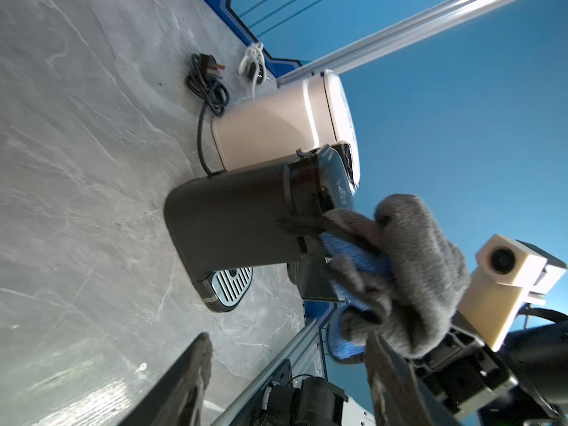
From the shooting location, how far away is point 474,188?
0.580 meters

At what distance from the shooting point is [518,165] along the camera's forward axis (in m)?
0.541

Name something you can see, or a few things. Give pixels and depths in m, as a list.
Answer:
- cloth (418, 265): 0.150 m

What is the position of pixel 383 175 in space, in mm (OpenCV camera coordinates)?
(287, -102, 673)

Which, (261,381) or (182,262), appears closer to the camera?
(182,262)

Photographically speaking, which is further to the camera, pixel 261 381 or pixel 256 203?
pixel 261 381

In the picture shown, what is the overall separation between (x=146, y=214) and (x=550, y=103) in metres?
0.829

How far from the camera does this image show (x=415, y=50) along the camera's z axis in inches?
24.15

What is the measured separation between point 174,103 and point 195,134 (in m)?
0.051

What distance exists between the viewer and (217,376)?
37.8cm

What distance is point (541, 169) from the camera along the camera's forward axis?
0.522 metres

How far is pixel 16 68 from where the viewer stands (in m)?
0.221

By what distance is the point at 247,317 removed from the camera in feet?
1.502

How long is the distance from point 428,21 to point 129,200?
74.1cm

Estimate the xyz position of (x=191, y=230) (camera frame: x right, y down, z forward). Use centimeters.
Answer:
(-12.4, 2.2, 32.4)

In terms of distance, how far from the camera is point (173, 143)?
0.362 metres

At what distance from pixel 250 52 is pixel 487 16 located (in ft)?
1.865

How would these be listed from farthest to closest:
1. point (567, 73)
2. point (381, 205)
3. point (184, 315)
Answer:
point (567, 73) → point (184, 315) → point (381, 205)
